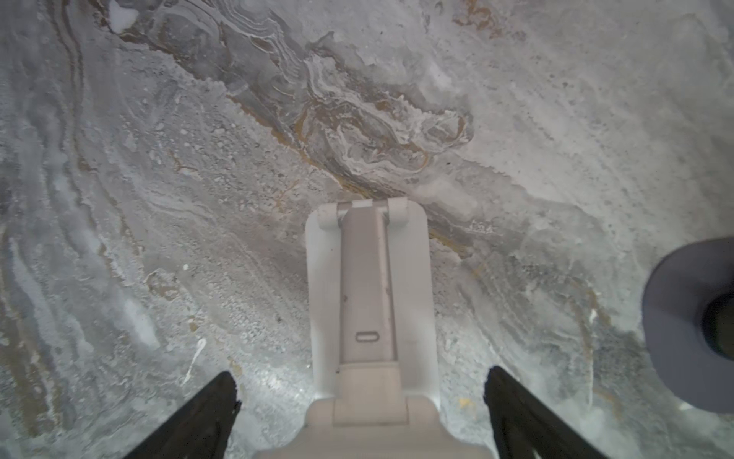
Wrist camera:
Prompt: Say whether I should move up or down, in my camera's view, to point at the white folding stand at x=369, y=286.
Response: Up.

Prompt: How far should I advance the hand so its fingertips are level with the white folding stand at x=369, y=286? Report lengths in inches. Roughly is fine.
Response: ~1 inch.

